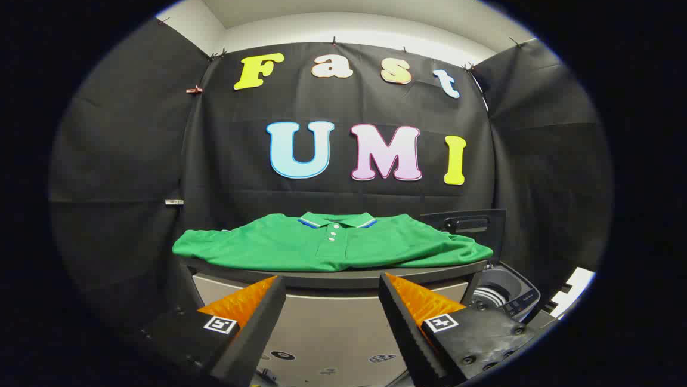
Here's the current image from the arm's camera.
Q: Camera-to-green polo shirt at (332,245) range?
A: 25.4 centimeters
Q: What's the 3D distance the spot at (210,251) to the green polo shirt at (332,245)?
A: 16.2 centimeters
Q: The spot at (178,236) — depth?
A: 73.3 centimeters
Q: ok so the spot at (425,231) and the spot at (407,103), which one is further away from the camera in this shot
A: The spot at (407,103)
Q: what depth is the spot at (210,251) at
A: 19.3 centimeters
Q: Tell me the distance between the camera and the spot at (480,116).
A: 93.9 centimeters
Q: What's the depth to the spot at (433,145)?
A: 94.6 centimeters
